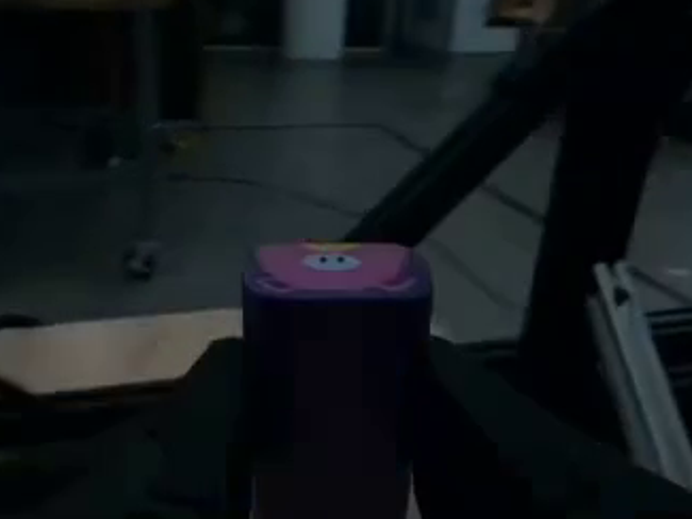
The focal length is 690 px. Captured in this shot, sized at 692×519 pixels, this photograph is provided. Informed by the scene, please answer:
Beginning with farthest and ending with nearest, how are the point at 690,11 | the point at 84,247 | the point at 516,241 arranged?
1. the point at 516,241
2. the point at 84,247
3. the point at 690,11

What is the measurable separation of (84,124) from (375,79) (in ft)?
9.917

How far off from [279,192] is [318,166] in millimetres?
438

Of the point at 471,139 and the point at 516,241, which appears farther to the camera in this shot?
the point at 516,241

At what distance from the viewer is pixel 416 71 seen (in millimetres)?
5453

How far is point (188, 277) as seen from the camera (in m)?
2.298

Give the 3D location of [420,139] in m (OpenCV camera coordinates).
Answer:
(0.413, -0.688, 4.011)

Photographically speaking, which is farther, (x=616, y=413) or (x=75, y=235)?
(x=75, y=235)

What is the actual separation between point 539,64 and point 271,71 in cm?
498.8

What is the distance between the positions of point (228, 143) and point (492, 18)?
274.5cm

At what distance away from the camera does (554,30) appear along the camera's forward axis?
0.326 meters

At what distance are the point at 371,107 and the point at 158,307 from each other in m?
2.770

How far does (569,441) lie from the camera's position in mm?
74

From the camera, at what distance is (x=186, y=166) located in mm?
3403

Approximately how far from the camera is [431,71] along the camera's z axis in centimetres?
549.7

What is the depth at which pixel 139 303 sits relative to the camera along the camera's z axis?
2093 mm

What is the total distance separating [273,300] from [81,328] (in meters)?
0.410

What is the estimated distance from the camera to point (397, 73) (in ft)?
17.527

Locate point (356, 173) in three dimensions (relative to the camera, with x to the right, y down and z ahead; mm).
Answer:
(44, -436, 3511)

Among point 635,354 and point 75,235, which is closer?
point 635,354

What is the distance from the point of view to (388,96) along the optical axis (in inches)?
191.20

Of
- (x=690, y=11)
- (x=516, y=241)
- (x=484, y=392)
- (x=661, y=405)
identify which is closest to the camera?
(x=484, y=392)

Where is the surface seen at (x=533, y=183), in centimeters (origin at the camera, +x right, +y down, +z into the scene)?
(98.4, -40.4, 381.1)
